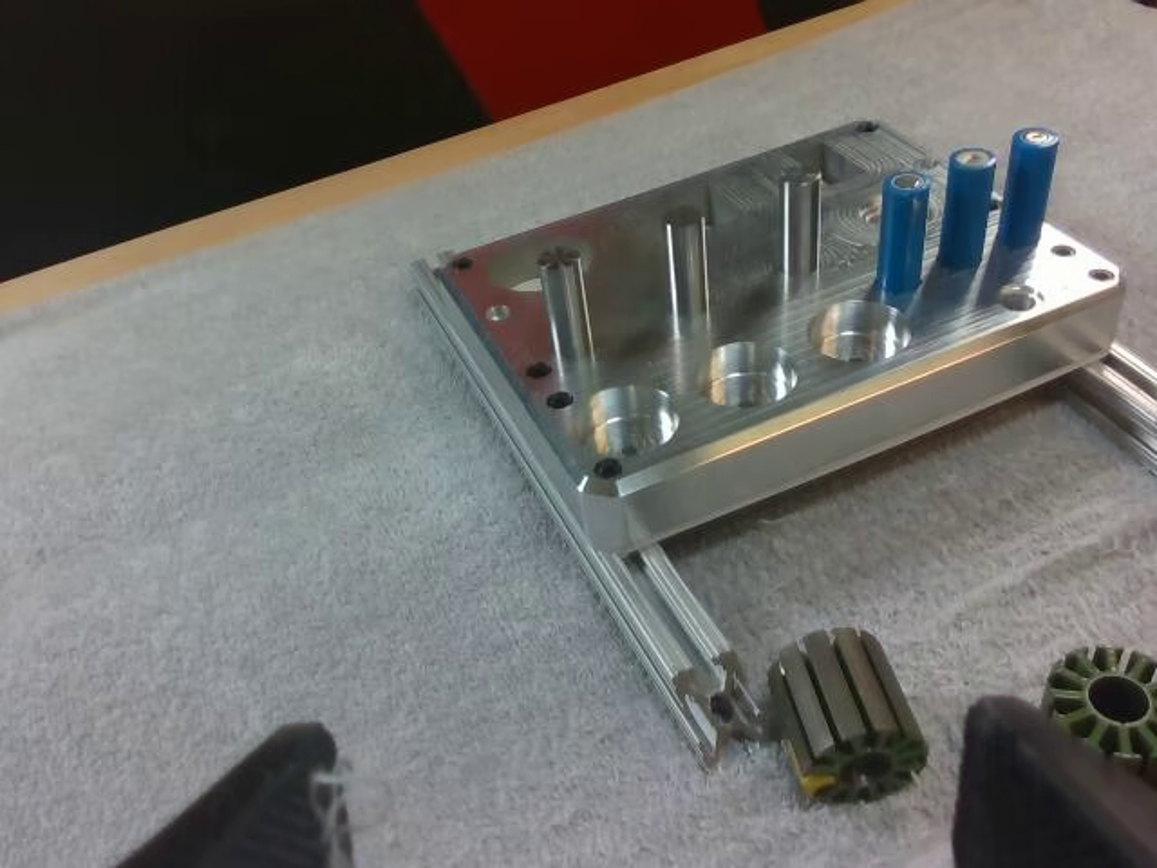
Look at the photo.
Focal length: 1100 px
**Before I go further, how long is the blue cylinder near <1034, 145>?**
about 5.0 cm

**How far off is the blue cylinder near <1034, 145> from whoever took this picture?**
about 43.8 cm

